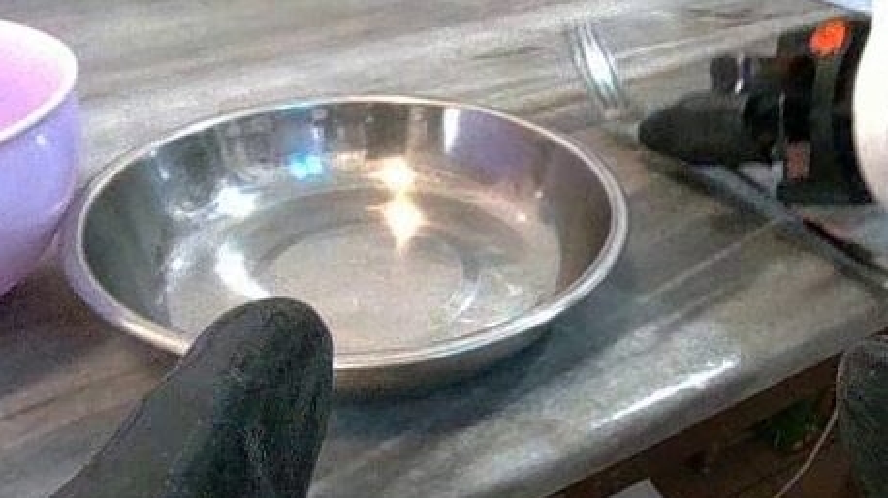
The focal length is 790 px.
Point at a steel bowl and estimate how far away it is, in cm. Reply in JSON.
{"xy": [439, 227], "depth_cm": 27.2}
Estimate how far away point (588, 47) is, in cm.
45.2
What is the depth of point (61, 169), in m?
0.198
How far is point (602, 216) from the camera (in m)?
0.249
